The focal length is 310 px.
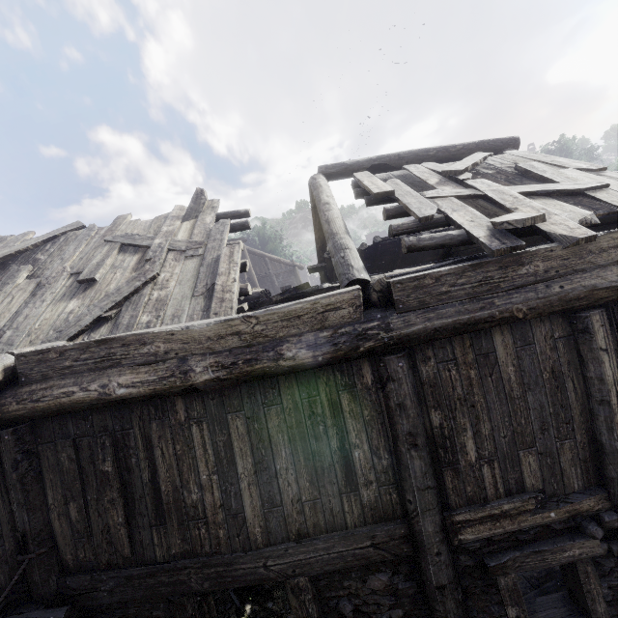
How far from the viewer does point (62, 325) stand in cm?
521

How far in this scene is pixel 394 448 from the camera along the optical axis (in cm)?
375

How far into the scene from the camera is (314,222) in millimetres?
9547

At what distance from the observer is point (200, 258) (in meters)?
6.15

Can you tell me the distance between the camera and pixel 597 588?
12.2 feet

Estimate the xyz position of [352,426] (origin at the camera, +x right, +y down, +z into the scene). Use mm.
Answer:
(539, 1439, 3789)

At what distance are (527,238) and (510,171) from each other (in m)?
1.98

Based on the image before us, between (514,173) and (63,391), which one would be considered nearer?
(63,391)

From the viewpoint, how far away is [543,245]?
3684 mm

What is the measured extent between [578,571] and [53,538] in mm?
6493

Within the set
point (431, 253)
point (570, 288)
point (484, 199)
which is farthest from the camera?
point (431, 253)

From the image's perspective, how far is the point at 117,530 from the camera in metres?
3.84

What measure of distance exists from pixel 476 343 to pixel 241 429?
306cm

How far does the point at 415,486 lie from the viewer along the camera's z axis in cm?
365

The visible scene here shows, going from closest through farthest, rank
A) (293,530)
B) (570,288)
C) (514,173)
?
(570,288), (293,530), (514,173)

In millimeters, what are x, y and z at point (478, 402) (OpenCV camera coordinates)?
(2050, 1127, 3738)

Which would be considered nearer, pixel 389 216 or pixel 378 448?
pixel 378 448

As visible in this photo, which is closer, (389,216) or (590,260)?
(590,260)

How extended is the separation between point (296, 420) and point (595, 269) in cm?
399

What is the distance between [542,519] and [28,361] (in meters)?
6.57

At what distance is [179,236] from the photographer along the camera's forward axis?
22.6 feet

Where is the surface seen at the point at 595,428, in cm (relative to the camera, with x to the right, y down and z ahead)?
(345, 144, 372)

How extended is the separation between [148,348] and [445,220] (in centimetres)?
458
